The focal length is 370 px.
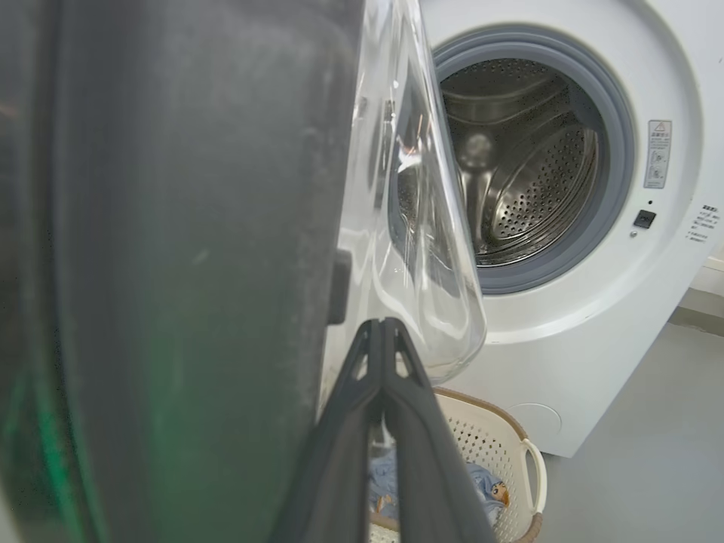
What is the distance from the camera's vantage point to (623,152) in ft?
1.334

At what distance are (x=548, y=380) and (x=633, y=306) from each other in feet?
0.537

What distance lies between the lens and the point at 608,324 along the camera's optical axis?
1.612 feet

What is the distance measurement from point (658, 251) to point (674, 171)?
101 millimetres

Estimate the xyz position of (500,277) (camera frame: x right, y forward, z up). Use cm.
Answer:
(19.6, 51.5, -1.1)

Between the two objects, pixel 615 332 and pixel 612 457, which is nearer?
pixel 615 332

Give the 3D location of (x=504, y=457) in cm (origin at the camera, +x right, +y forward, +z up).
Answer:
(20.6, 52.9, -27.1)

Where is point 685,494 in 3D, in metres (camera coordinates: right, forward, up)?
(0.573, 0.601, -0.397)

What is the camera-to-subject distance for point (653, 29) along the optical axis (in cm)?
34.6

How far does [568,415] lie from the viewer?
0.572 m

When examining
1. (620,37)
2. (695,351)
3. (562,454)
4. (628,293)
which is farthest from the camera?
(695,351)

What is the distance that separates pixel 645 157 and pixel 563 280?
183 millimetres

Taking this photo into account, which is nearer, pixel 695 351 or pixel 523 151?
pixel 523 151

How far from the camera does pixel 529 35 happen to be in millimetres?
375

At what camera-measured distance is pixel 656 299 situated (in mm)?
461

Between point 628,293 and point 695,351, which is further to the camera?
point 695,351

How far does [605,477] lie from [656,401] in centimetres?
33.7

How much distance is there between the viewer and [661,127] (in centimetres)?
38.5

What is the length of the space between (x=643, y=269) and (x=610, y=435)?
1.406 feet

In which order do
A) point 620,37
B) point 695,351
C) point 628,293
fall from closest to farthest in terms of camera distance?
point 620,37, point 628,293, point 695,351

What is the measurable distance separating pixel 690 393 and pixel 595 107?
2.894 ft

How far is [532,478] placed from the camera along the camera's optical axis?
0.499 m

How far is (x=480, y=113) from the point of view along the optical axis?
63.0 centimetres
